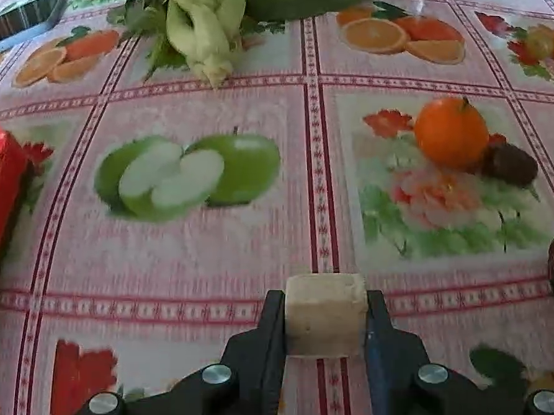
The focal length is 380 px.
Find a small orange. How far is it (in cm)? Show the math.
Location: (451, 129)
Endpoints: (425, 105), (478, 162)
Span in pixels = √((478 - 425)² + (162 - 105)²) = 78 px
Actual span ≈ 3.4 cm
Distance from the camera = focal length × actual span / span in pixels = 380 × 3.4 / 78 = 16.6 cm
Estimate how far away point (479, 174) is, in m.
0.170
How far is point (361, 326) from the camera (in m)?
0.108
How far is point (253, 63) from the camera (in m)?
0.205
